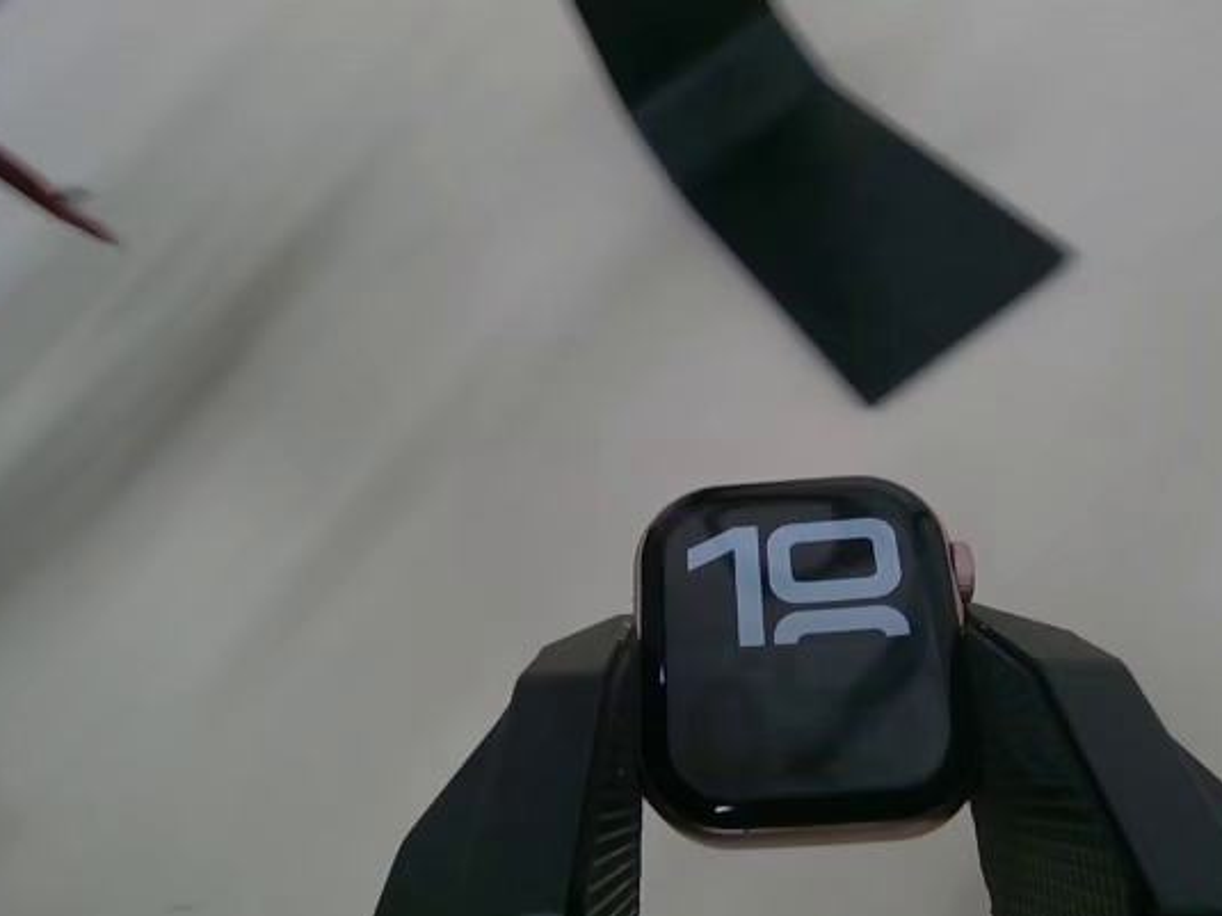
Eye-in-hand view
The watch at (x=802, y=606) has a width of 0.032 metres.
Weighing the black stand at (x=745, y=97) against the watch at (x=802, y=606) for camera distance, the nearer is the watch.
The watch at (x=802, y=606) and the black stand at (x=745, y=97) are 0.194 metres apart.
